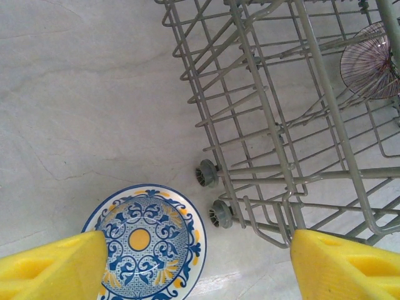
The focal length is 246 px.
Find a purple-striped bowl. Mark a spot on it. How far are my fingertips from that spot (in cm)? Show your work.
Where the fingertips would meet: at (198, 243), depth ≈ 9.3 cm
Purple-striped bowl: at (372, 63), depth ≈ 39.9 cm
Forward = object depth − fingertip depth = 39.9 − 9.3 = 30.6 cm
Right of the fingertips ≈ 28.8 cm
Down from the fingertips ≈ -18.0 cm
Distance = √(forward² + right² + down²) = √(30.6² + 28.8² + (-18.0)²) = 45.7 cm
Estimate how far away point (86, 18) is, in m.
0.29
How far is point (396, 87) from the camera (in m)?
0.39
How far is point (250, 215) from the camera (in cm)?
23.2
